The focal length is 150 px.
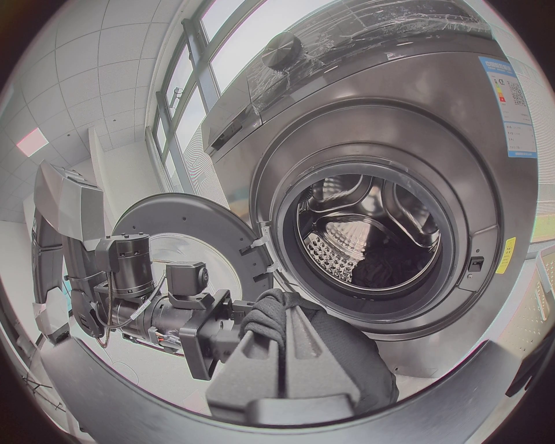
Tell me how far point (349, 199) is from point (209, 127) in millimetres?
453

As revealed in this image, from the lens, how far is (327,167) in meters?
0.191

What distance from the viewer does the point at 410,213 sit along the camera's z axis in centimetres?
35.8

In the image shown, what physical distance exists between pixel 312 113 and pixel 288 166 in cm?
8.9

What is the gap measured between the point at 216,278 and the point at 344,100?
38.6 cm

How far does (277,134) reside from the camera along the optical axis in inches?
8.28

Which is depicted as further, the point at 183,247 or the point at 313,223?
the point at 313,223

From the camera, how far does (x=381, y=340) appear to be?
239 mm

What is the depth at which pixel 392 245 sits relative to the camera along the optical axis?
0.427 metres

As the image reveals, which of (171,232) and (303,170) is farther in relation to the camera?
(171,232)

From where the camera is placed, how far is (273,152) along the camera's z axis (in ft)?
0.772

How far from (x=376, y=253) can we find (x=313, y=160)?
0.366 m

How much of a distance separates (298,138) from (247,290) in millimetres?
335

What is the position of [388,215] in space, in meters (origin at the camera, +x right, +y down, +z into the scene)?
(0.338, -0.018, 0.398)

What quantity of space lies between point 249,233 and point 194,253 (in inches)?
5.01

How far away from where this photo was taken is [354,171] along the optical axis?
17.1 centimetres

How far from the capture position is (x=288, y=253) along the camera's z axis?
0.332 meters

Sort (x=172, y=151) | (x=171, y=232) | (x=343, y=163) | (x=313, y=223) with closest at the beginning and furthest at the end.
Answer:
(x=343, y=163) < (x=171, y=232) < (x=313, y=223) < (x=172, y=151)

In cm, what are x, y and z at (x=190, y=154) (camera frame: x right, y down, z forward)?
(-127.3, -97.4, 189.7)

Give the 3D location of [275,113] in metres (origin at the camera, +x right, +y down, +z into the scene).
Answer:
(-0.004, -0.159, 0.192)

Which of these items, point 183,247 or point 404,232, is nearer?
point 183,247

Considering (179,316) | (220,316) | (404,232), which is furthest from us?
(404,232)

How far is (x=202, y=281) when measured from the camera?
5.20 inches
